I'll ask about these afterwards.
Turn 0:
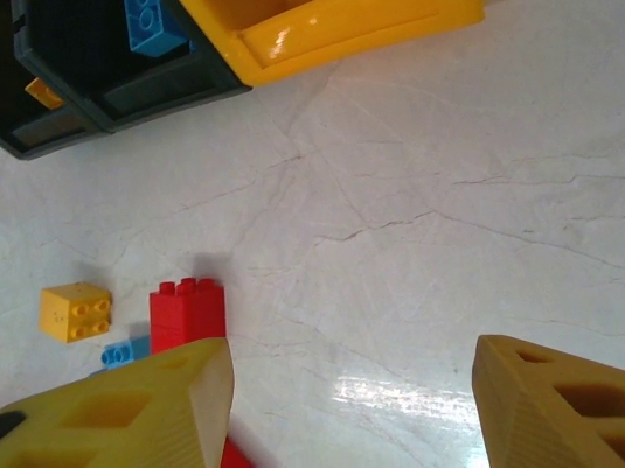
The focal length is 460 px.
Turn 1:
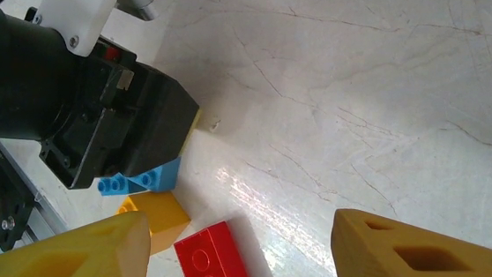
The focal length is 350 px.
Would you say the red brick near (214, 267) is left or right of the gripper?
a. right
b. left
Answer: b.
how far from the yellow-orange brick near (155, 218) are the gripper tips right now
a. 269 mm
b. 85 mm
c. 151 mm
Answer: c.
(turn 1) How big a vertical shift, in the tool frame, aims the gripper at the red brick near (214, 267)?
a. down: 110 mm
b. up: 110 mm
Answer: a.
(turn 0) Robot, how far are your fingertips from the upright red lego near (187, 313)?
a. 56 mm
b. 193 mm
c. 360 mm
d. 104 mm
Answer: b.
